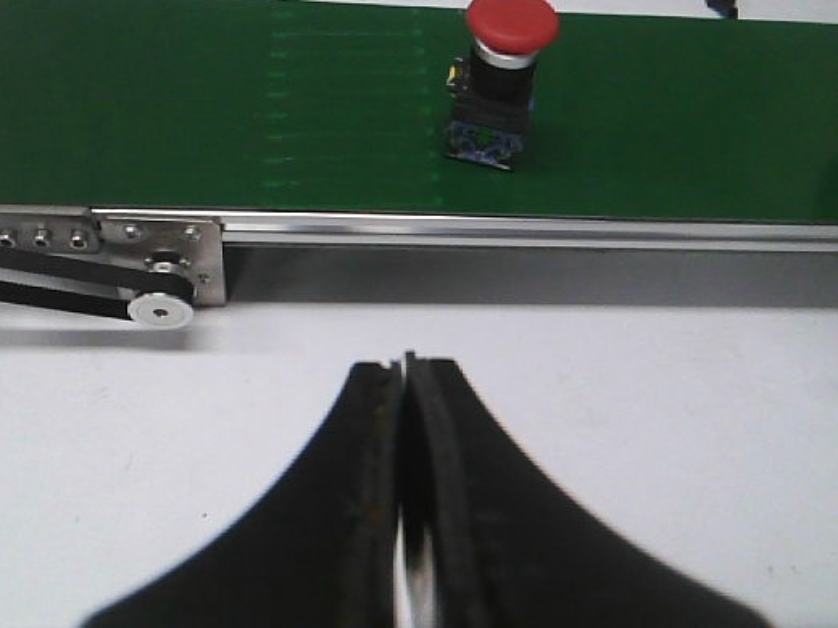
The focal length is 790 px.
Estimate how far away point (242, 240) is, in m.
0.349
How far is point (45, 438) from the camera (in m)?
0.340
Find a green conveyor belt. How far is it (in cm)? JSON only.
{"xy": [95, 97], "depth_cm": 37.2}
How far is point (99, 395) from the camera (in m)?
0.355
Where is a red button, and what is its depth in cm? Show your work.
Location: (514, 21)
Edge pixels: (468, 20), (558, 20)
Span in the image = 558 - 468 = 90 px
Actual span: about 3.8 cm
Depth = focal length * actual span / span in the image = 790 * 3.8 / 90 = 33.4 cm
